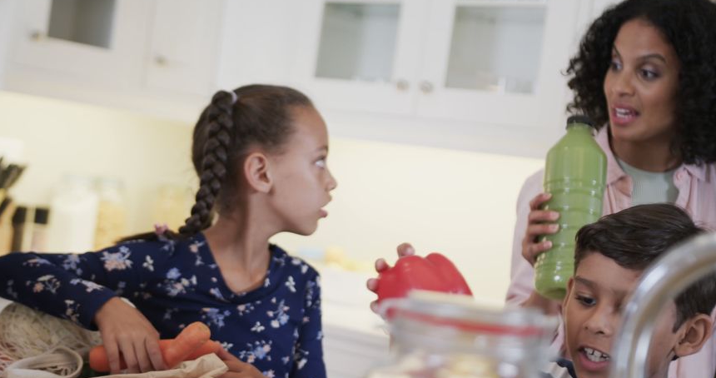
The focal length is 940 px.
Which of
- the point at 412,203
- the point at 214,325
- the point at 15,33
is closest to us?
the point at 214,325

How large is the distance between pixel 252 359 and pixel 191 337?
0.42 metres

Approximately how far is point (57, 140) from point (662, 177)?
1995 millimetres

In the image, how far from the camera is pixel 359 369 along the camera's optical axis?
2513 mm

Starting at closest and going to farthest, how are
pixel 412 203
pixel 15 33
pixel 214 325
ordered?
pixel 214 325
pixel 15 33
pixel 412 203

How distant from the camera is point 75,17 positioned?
2633 millimetres

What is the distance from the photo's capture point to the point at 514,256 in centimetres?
179

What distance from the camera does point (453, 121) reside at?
2.65m

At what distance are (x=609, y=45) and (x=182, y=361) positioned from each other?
1.17 m

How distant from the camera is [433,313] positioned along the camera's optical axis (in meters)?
0.50

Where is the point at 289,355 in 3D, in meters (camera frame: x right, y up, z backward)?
(-0.11, -0.26, -1.48)

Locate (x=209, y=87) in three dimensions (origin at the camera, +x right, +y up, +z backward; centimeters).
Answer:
(-45, 31, -284)

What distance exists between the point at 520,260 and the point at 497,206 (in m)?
1.21

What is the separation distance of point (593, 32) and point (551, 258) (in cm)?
75

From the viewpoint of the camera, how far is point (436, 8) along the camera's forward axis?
106 inches

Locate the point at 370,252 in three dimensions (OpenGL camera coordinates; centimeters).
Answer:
(4, -21, -313)

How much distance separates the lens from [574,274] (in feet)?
4.04

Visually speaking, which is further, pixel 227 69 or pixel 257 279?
pixel 227 69

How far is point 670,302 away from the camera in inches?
45.2

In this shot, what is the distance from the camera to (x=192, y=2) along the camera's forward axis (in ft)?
9.21

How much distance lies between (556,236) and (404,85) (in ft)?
4.81

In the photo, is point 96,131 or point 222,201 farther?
point 96,131

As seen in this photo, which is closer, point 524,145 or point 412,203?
point 524,145
